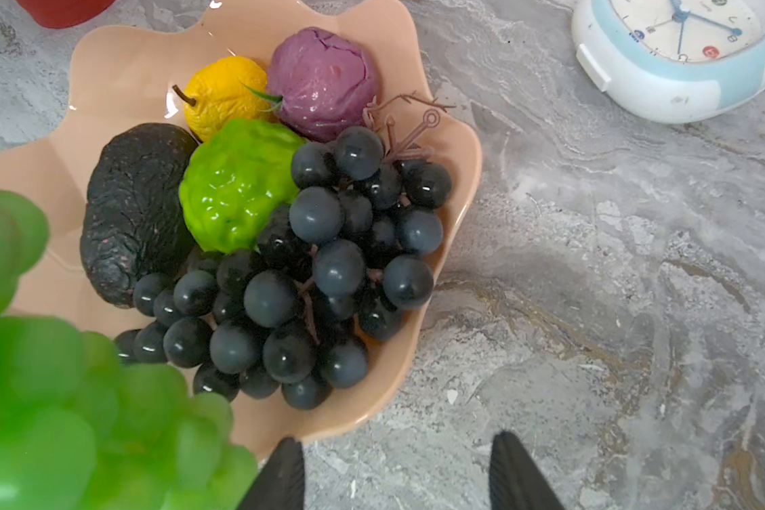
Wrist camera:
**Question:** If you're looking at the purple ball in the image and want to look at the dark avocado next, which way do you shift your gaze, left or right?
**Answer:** left

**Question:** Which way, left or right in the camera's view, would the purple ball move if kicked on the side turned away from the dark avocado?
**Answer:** left

